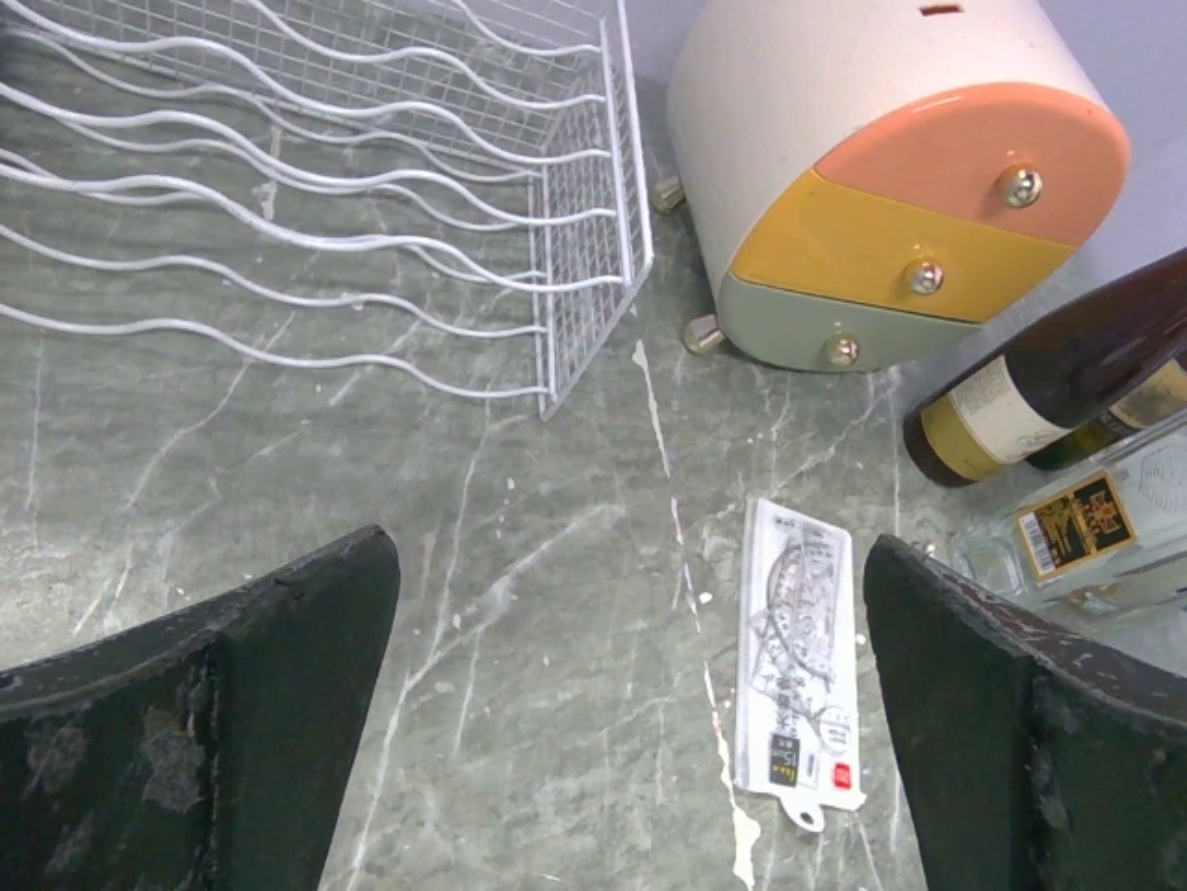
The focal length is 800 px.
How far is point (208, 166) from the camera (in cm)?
43.7
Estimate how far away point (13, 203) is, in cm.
37.9
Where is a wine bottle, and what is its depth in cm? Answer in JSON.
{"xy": [1098, 344], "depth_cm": 48.9}
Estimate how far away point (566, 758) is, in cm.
38.5
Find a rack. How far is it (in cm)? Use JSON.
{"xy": [481, 203], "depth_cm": 50.3}
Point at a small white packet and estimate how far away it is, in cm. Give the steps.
Position in the image: (798, 719)
Opposite edges: (799, 513), (799, 825)
Size in the image = 825 − 513 = 312 px
True size ≈ 18.6 cm
Distance from the camera = focal length × true size / size in the image = 800 × 18.6 / 312 = 47.7 cm
